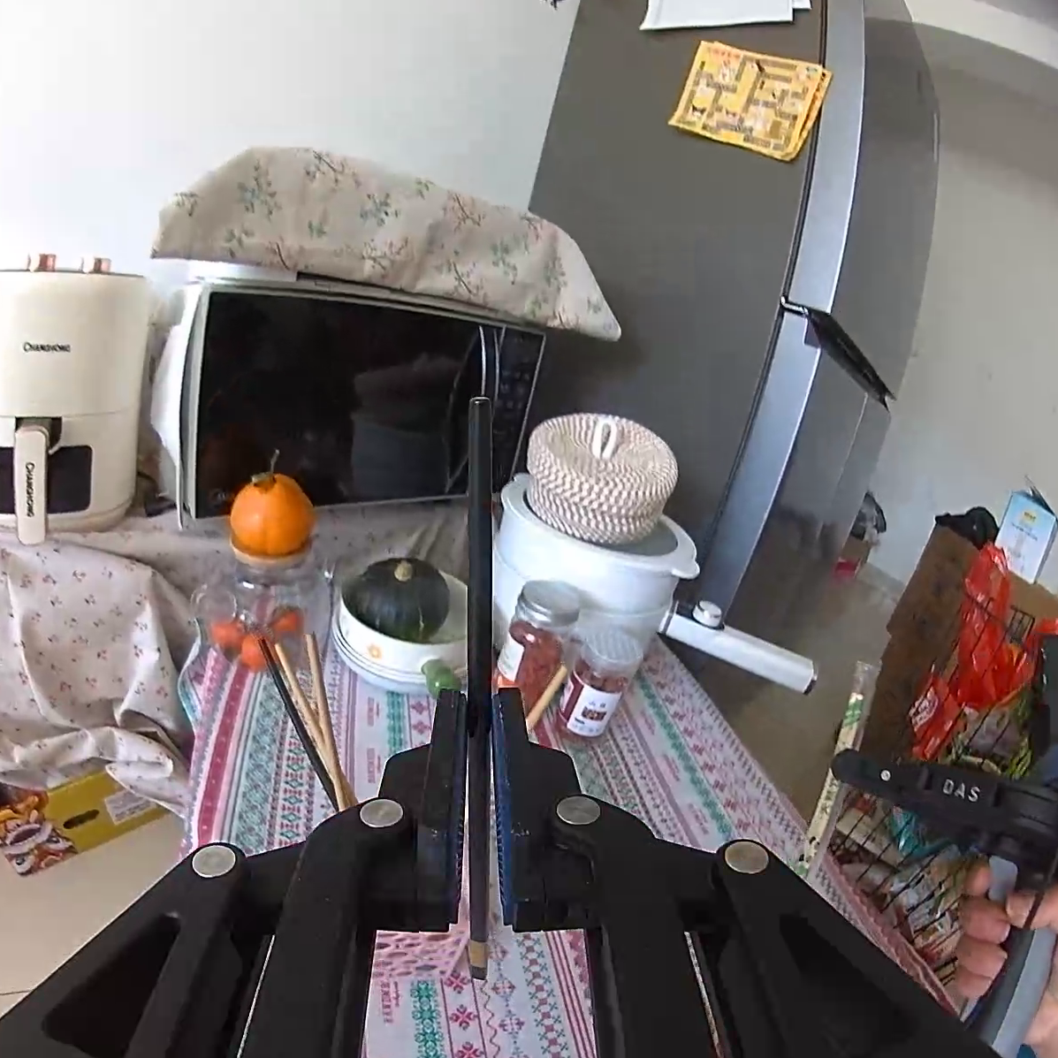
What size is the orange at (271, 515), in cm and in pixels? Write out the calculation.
Physical size ≈ 8.2 cm
Opposite edges: (271, 471), (271, 559)
Size in pixels = 559 − 471 = 88 px
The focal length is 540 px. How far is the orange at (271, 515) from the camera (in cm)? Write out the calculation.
Depth = focal length × physical size / size in pixels = 540 × 8.2 / 88 = 50.3 cm
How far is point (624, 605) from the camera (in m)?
0.564
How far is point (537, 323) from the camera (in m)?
0.666
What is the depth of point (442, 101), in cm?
71.4
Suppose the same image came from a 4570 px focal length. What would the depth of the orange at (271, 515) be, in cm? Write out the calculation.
Depth = focal length × physical size / size in pixels = 4570 × 8.2 / 88 = 425.8 cm
